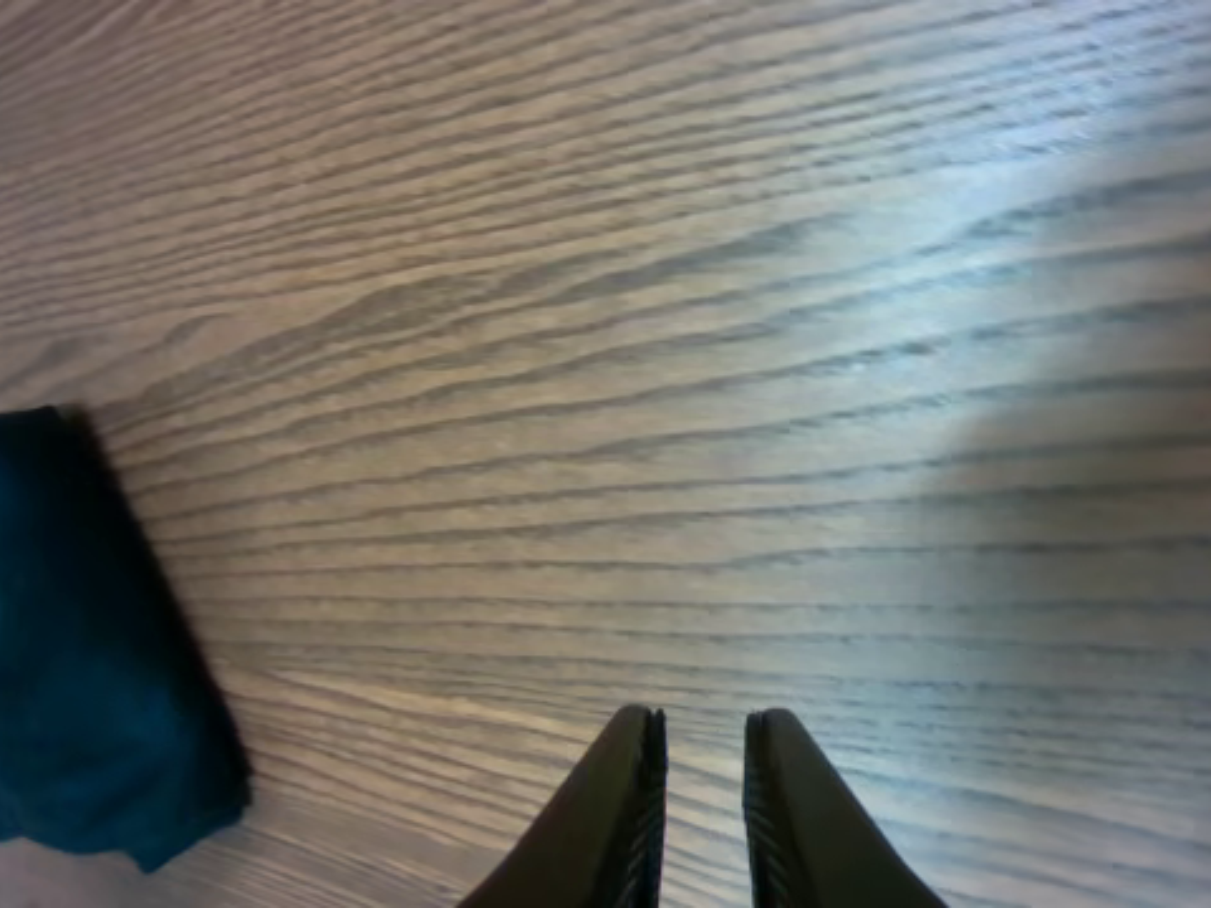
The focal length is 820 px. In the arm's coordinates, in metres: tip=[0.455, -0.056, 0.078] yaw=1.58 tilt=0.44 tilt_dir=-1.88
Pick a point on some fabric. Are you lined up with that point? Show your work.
Fabric: at (71, 752)
Where the gripper would land: (871, 511)
Offset right in the picture ≈ -0.261 m
Offset up in the picture ≈ -0.121 m
Picture right, in the arm's axes = (cos(yaw), sin(yaw)) = (cos(1.58), sin(1.58)) = (-0.009, 1.000)
Picture up, in the arm's axes = (-sin(yaw), cos(yaw)) = (-1.000, -0.009)
Move = offset right × picture right + offset up × picture up = -0.261 × (-0.009, 1.000) + (-0.121) × (-1.000, -0.009) = (0.123, -0.260) m
Target = tip + move = (0.455, -0.056) + (0.123, -0.260) = (0.578, -0.316) m
Distance to move = √(0.123² + (-0.260)²) = 0.288 m
Lined up (within 0.02 m)? 0.288 ≥ 0.02, so no
